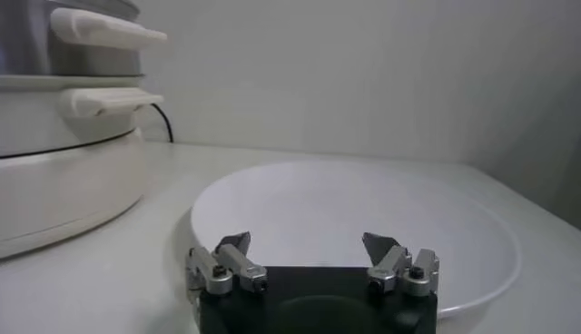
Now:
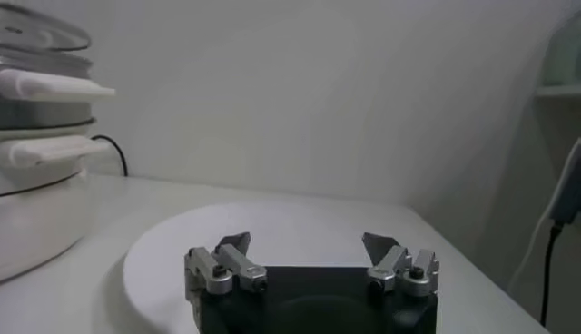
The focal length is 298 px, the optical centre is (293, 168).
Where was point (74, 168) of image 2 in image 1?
[130, 124]
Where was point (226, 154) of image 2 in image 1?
[271, 115]
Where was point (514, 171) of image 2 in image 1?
out of view
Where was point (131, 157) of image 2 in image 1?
[176, 123]
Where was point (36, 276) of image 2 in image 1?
[106, 232]
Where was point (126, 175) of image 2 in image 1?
[172, 141]
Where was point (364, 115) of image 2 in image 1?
[421, 64]
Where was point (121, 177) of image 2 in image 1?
[167, 143]
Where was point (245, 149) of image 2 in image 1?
[291, 108]
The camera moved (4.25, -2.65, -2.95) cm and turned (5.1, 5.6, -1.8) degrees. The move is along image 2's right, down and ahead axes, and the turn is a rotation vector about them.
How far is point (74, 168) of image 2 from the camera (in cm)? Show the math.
In image 1: (130, 124)
Lens distortion: small
Without the rotation = (130, 124) rotated by (-5.1, -5.6, 1.8) degrees = (93, 143)
Parallax in y = 143 - 168 = -25 px
Pixels from centre = 143 - 168 = -25 px
Depth = (focal length · move down - pixels from centre · move ahead) / parallax = (298 · (-2.65) - (-25) · (-2.95)) / (-25) = (-789.7 - 73.75) / (-25) = -863.45 / (-25) = 34.5 cm
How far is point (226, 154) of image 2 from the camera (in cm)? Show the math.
In image 1: (271, 115)
Lens distortion: small
Without the rotation = (271, 115) rotated by (-5.1, -5.6, 1.8) degrees = (243, 140)
Parallax in x = 243 - 226 = 17 px
Pixels from centre = 243 - 293 = -50 px
Depth = (focal length · move right - pixels from centre · move ahead) / parallax = (298 · 4.25 - (-50) · (-2.95)) / 17 = (1266.5 - 147.5) / 17 = 1119 / 17 = 65.8 cm
